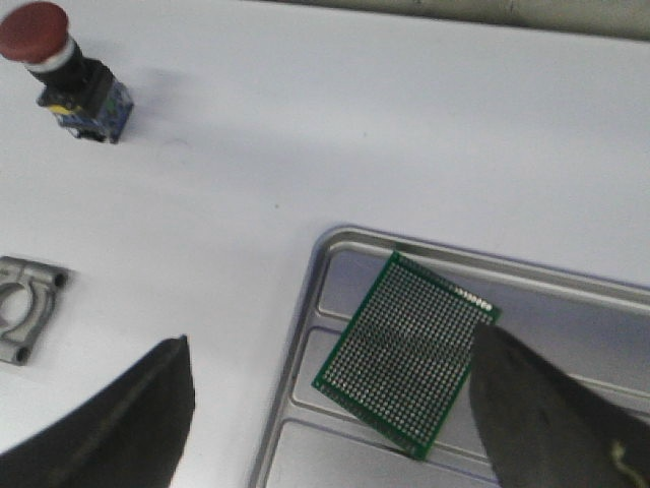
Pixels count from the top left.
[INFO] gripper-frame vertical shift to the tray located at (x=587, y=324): 55 mm down
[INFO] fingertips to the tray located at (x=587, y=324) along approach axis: 113 mm
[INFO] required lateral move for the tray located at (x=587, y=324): Right
